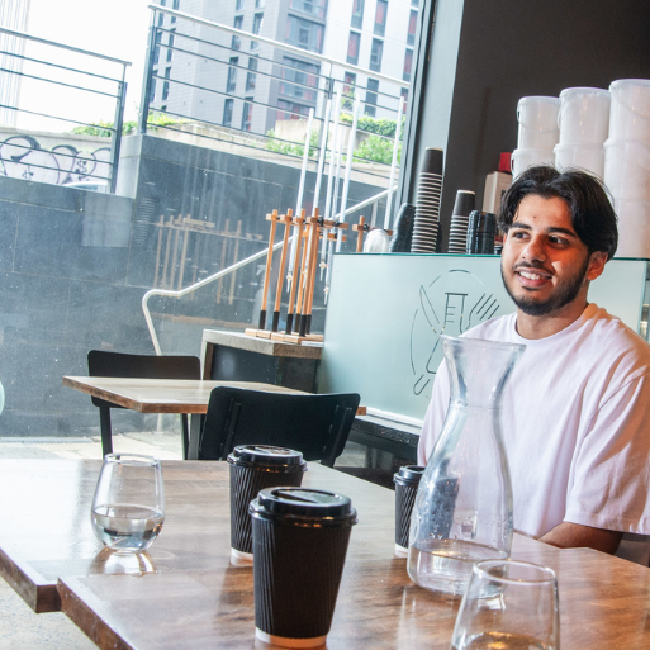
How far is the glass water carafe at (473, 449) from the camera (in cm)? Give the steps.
Opposite edges: (481, 340), (453, 595)
True span ≈ 25.5 cm
Span in the image = √((481 - 453)² + (595 - 340)²) = 257 px
Focal length ≈ 890 px
Depth = focal length × true span / span in the image = 890 × 25.5 / 257 = 88.3 cm
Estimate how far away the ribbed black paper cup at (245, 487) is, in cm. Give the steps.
Opposite edges: (248, 444), (252, 564)
True span ≈ 12.9 cm
Span in the image = √((252 - 248)² + (564 - 444)²) = 120 px
Depth = focal length × true span / span in the image = 890 × 12.9 / 120 = 95.7 cm
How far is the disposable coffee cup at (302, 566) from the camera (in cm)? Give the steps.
Opposite edges: (302, 487), (302, 647)
True span ≈ 12.3 cm
Span in the image = 647 - 487 = 160 px
Depth = focal length × true span / span in the image = 890 × 12.3 / 160 = 68.4 cm
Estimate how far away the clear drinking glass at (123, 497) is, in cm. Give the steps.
Opposite edges: (127, 454), (127, 553)
True span ≈ 10.3 cm
Span in the image = 553 - 454 = 99 px
Depth = focal length × true span / span in the image = 890 × 10.3 / 99 = 92.6 cm
